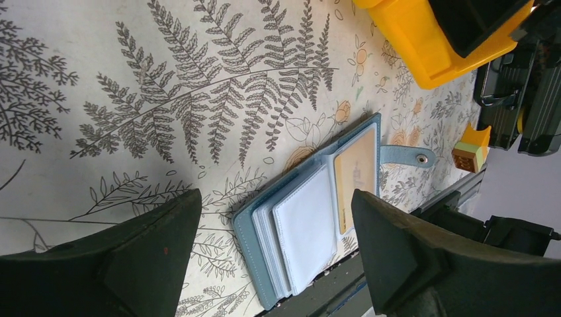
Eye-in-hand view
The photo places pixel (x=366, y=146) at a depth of 24 centimetres.
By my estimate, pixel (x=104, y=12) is 10 centimetres from the camera.
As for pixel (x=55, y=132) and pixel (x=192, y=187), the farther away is pixel (x=192, y=187).
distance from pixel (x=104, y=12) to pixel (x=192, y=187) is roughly 8 centimetres
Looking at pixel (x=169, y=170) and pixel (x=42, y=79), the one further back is pixel (x=169, y=170).
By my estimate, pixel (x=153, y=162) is 13 centimetres from the camera.
